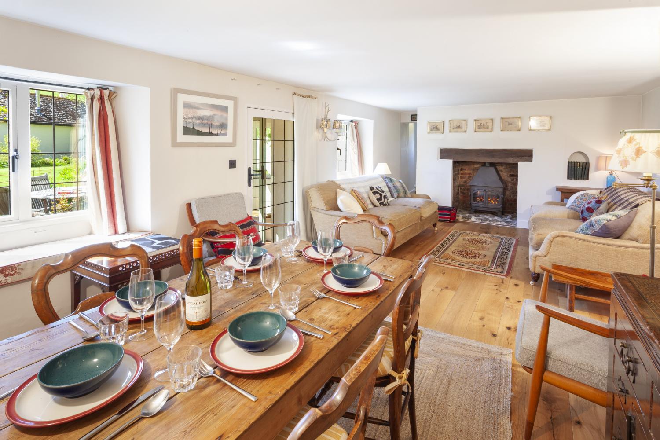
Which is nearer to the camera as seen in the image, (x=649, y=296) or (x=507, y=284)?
(x=649, y=296)

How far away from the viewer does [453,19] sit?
2.41 meters

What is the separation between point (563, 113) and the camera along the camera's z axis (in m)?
6.36

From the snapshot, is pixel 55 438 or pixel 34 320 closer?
pixel 55 438

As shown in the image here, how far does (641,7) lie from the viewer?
215 cm

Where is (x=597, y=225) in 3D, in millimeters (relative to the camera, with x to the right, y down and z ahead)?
(2428, 46, 3367)

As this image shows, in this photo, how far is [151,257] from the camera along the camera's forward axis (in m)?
2.85

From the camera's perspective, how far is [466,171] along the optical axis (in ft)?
26.0

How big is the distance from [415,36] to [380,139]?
16.8 feet

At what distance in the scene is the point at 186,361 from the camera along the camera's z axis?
1.02 metres

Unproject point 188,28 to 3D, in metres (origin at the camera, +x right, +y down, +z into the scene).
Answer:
(-0.99, -1.34, 2.59)

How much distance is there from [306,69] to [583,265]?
329cm

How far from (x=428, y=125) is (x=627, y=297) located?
7.03 metres

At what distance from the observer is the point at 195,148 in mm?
3754

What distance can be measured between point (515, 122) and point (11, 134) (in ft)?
23.4

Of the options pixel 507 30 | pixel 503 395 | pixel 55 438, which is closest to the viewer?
pixel 55 438

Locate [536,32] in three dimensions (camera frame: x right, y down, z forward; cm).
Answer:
(148, -135, 267)

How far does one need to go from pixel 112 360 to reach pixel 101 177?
2.69 metres

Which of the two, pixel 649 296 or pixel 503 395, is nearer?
pixel 649 296

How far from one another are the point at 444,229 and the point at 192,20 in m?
5.46

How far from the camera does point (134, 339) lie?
1.25m

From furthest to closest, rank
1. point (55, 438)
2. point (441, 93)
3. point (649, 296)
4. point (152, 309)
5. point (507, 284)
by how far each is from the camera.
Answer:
point (441, 93) → point (507, 284) → point (152, 309) → point (649, 296) → point (55, 438)

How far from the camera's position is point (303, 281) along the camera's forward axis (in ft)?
5.92
